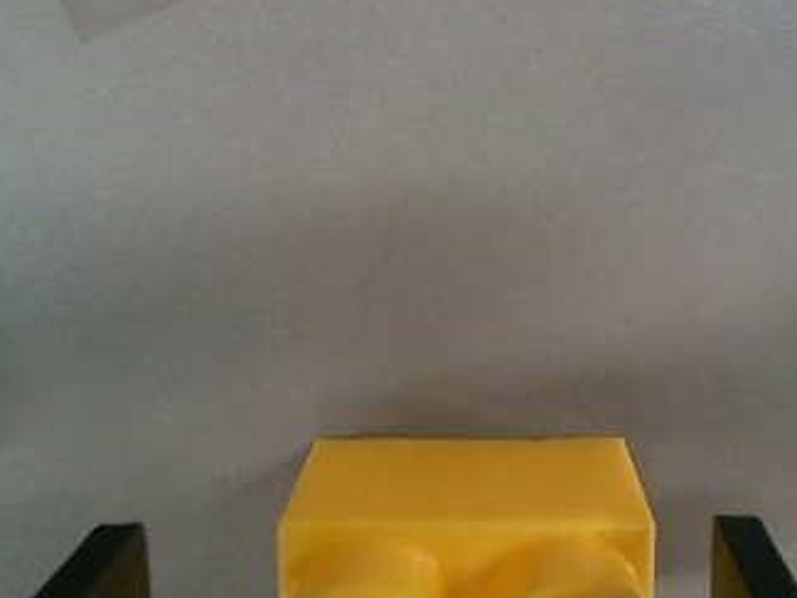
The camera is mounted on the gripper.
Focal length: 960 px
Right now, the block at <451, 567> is 0.3in from the gripper tips.
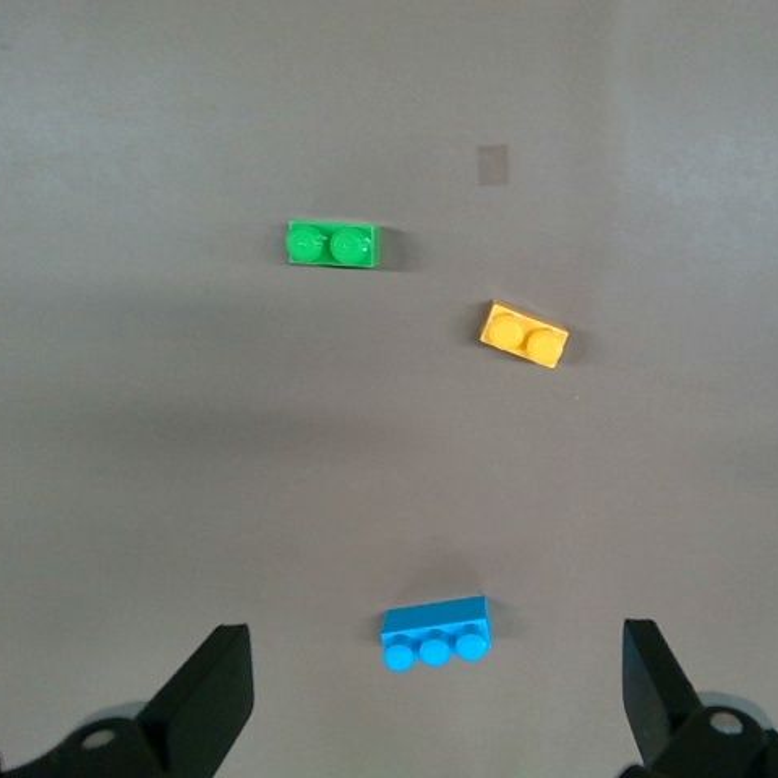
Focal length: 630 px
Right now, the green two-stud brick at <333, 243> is 13.8in from the gripper tips.
